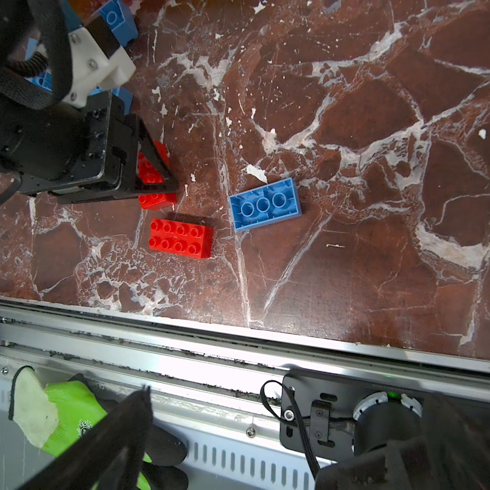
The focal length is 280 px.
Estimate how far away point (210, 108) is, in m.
0.30
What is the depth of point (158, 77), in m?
0.31
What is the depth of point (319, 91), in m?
0.27
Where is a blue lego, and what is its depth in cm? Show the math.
Pixel: (266, 205)
Opposite edges: (232, 214), (297, 196)
Span in pixels = √((297 - 232)² + (214 - 196)²) = 67 px
Actual span ≈ 6.6 cm
Distance = focal length × actual span / span in pixels = 280 × 6.6 / 67 = 27.6 cm
